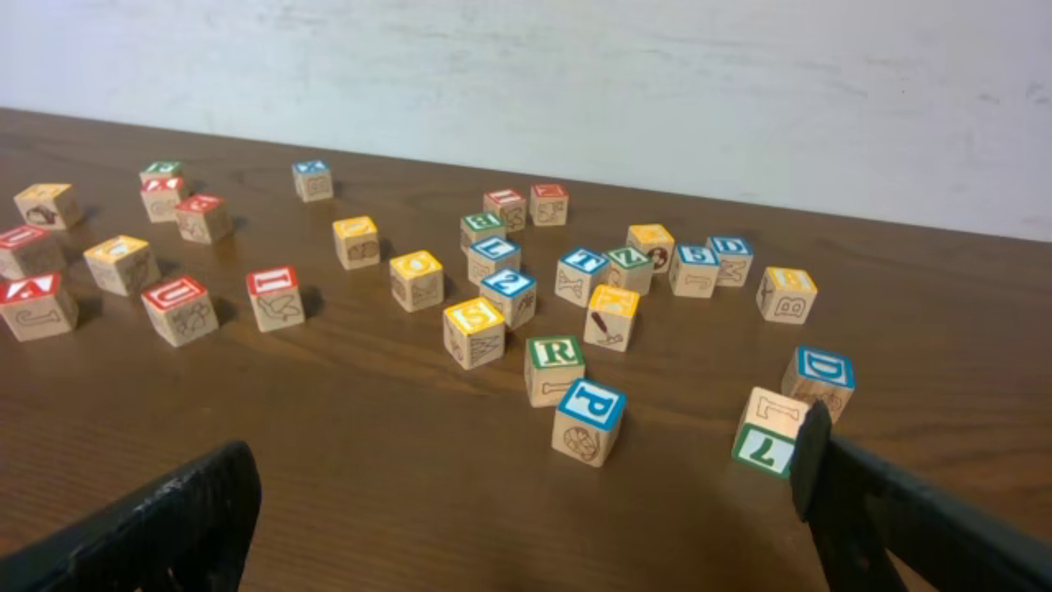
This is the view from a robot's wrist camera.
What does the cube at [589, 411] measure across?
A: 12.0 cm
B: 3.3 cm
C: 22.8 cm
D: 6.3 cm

B

